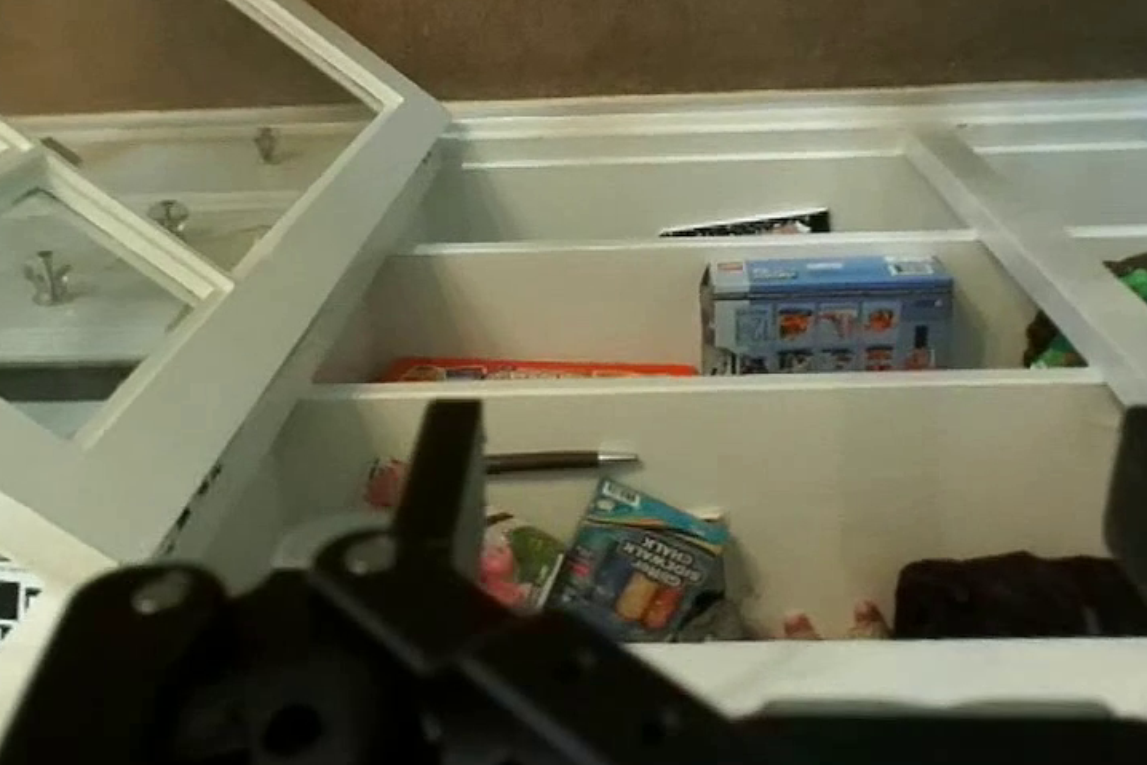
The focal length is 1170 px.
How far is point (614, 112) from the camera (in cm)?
133.0
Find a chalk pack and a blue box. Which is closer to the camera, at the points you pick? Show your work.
Chalk pack: at (642, 562), depth ≈ 74.5 cm
Blue box: at (829, 315), depth ≈ 93.8 cm
Compare the depths: 74.5 < 93.8
Closer to the camera: chalk pack
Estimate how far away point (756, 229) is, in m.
1.270
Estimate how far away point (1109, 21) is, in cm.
126.5
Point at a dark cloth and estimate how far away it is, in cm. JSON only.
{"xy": [1021, 598], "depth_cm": 71.4}
